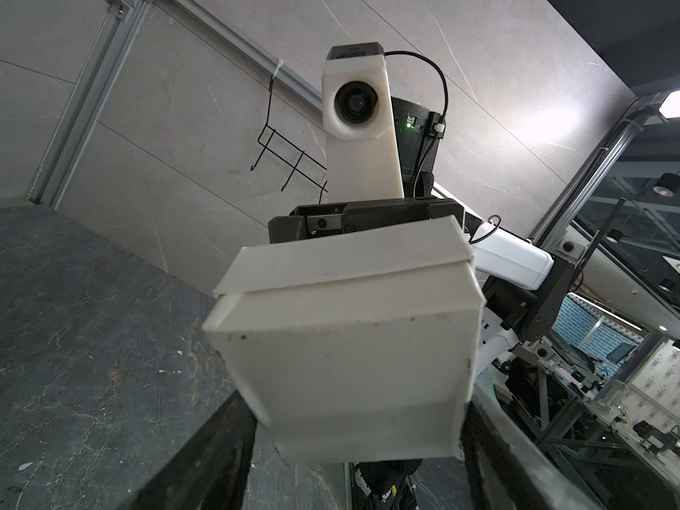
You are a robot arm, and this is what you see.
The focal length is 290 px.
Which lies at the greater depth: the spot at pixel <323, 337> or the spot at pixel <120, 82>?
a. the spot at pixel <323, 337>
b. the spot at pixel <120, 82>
b
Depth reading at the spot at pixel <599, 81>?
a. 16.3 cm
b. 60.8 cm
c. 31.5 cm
b
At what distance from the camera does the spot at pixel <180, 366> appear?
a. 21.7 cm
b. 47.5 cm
b
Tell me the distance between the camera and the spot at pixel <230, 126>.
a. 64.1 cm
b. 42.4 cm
a
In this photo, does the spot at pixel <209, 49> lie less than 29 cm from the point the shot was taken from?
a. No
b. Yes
a
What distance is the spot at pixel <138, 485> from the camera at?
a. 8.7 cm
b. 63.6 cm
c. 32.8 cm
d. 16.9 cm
c
